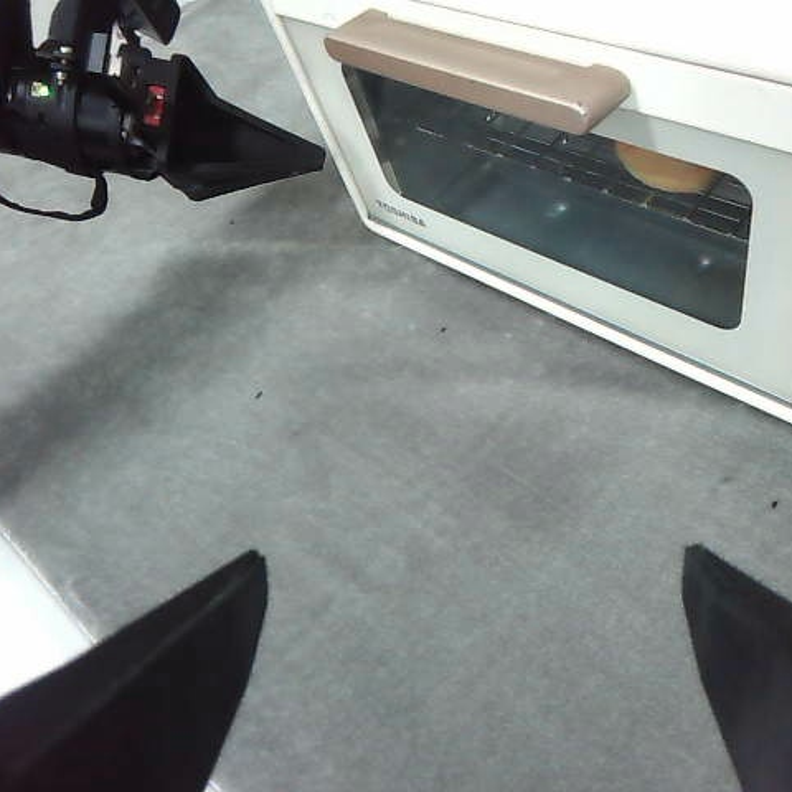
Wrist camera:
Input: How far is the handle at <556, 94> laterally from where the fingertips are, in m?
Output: Right: 0.029 m
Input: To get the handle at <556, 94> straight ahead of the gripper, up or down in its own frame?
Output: Up
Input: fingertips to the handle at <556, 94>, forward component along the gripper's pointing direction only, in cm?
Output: Approx. 17.7 cm
